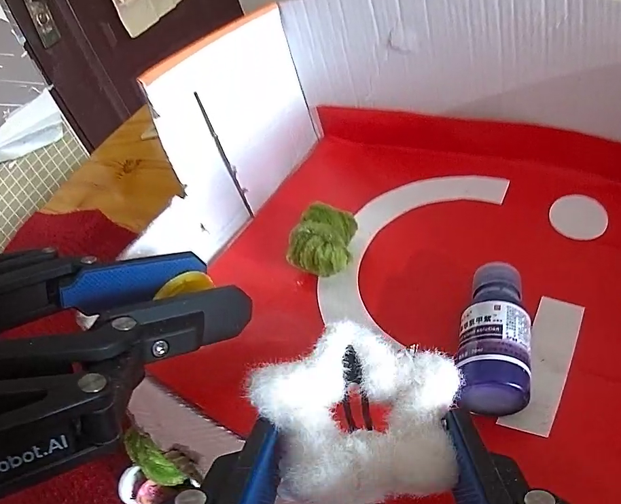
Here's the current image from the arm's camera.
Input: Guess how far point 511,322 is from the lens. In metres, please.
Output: approx. 0.131 m
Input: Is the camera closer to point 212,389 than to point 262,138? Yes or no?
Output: yes
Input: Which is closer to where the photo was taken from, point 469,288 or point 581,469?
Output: point 581,469
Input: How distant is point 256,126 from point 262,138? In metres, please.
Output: approx. 0.009 m
